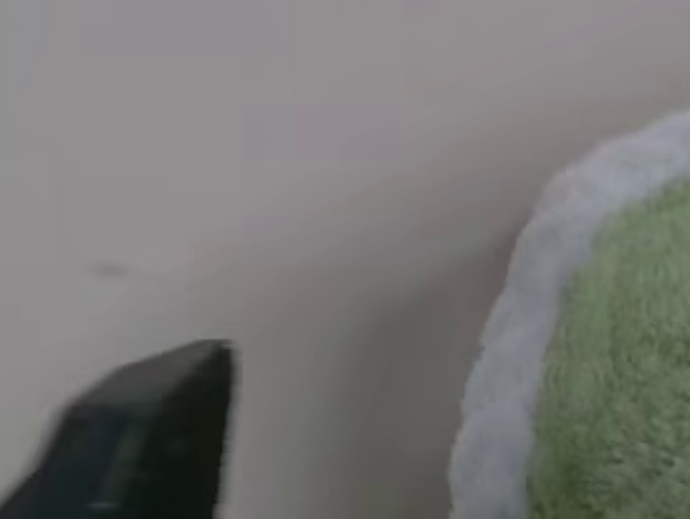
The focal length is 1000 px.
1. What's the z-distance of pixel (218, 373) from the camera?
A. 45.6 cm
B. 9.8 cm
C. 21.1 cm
B
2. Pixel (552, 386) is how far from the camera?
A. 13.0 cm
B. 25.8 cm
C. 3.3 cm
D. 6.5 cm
A
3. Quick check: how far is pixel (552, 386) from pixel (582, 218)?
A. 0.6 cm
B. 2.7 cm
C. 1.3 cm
B
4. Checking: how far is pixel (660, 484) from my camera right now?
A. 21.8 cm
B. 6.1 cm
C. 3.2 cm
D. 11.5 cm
D
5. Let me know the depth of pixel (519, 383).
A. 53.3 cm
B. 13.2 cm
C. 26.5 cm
B
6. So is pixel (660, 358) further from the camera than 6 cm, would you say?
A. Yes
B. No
A
